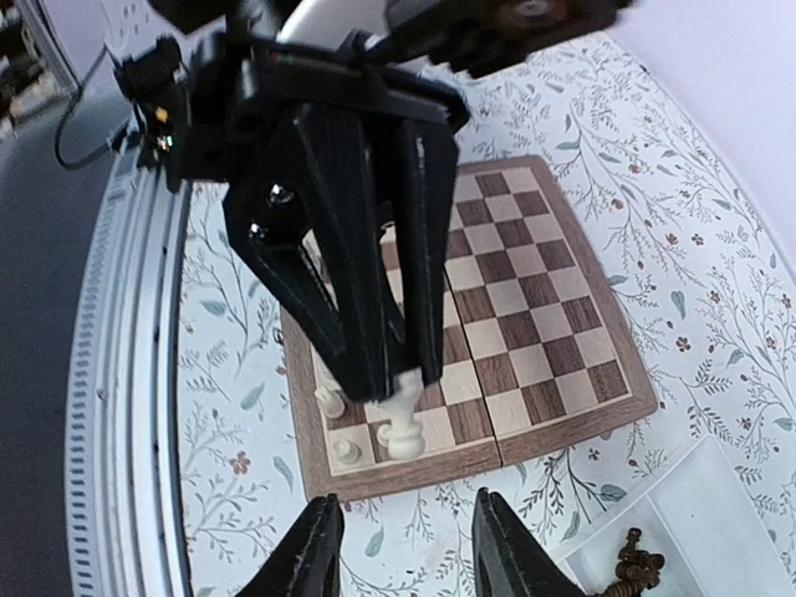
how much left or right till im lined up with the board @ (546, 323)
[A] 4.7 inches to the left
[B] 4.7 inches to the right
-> B
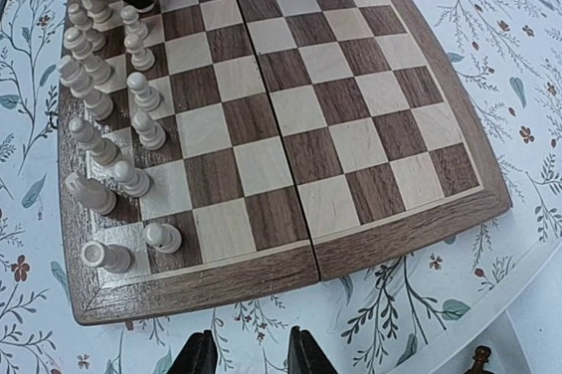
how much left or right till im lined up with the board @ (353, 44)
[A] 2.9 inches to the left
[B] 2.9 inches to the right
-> B
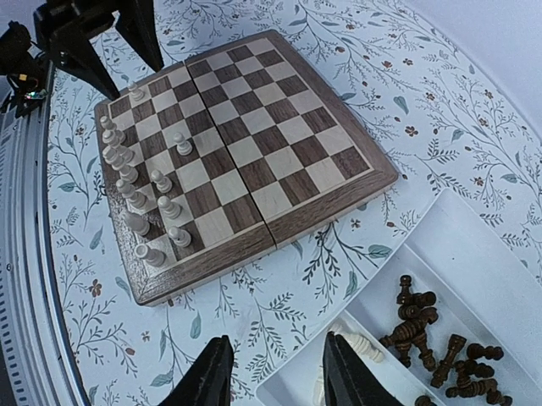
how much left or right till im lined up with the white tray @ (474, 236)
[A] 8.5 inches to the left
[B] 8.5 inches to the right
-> B
